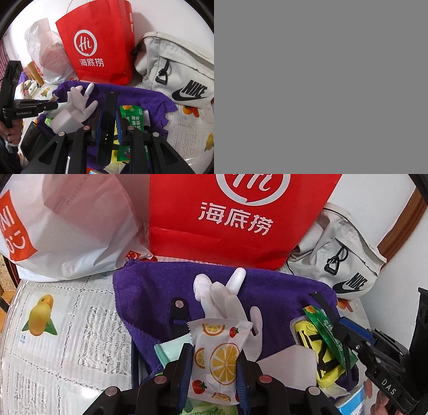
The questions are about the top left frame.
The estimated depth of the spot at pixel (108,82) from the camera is 0.27 m.
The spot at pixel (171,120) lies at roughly 0.16 m from the camera.
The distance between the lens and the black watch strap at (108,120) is 0.11 m.
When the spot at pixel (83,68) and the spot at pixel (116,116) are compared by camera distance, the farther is the spot at pixel (83,68).
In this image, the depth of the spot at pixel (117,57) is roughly 0.20 m.
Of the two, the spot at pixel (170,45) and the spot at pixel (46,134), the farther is the spot at pixel (46,134).
